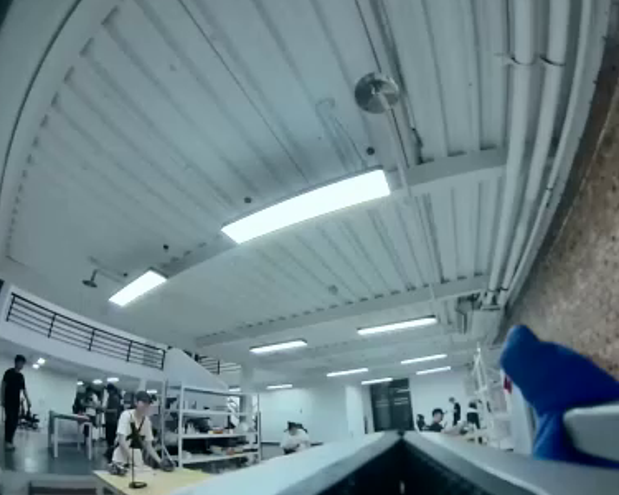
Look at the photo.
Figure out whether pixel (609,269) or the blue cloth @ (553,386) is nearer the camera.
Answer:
blue cloth @ (553,386)
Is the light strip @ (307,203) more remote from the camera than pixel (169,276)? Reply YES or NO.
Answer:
NO
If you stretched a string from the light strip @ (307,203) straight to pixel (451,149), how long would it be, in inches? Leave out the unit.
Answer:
39.9
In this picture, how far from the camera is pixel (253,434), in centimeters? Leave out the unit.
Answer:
449.2
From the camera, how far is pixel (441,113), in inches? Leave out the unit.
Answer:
51.9
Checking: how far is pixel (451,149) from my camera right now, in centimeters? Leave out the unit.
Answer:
148.8
